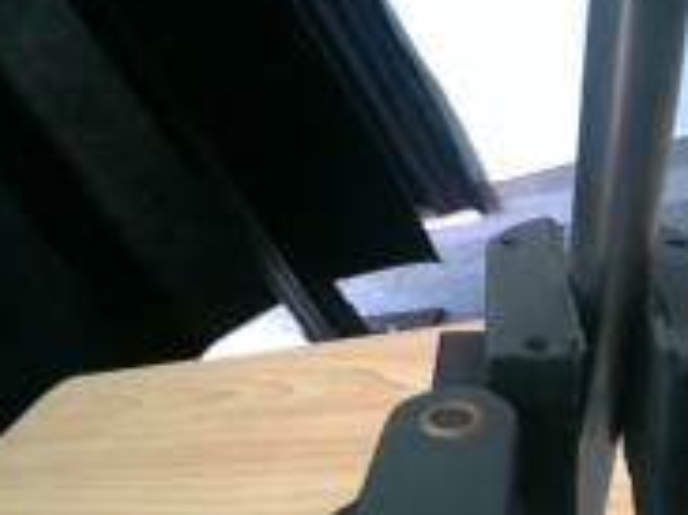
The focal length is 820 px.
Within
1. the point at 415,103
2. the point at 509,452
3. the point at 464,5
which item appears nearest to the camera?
the point at 509,452

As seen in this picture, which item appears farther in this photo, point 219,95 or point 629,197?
point 219,95

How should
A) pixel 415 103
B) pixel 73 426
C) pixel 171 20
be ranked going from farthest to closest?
1. pixel 415 103
2. pixel 171 20
3. pixel 73 426

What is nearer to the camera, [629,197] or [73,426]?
[629,197]

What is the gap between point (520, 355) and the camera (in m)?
0.077

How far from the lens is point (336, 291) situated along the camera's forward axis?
5.598 feet

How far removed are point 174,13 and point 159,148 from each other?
10.25 inches

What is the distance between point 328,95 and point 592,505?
1.346 m

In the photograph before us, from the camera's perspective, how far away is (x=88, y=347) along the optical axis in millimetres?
1525

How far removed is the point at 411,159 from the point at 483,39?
378 millimetres

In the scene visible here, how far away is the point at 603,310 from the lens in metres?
0.085

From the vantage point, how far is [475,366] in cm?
8.6

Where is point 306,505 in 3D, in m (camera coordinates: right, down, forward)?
(-0.015, 0.111, 0.379)

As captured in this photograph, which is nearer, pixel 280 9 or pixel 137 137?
pixel 280 9

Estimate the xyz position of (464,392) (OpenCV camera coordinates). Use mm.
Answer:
(11, 12, 74)

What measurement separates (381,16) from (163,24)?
1.848 ft

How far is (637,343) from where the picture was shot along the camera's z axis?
86 millimetres

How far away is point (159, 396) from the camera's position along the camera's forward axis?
1.877ft

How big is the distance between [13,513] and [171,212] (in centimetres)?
111.1

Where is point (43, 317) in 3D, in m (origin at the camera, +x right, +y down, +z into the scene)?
(-0.479, 0.098, 1.473)

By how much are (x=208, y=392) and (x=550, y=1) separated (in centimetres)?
138.4

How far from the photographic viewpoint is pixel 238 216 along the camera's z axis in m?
1.616

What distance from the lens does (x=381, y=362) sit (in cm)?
44.8
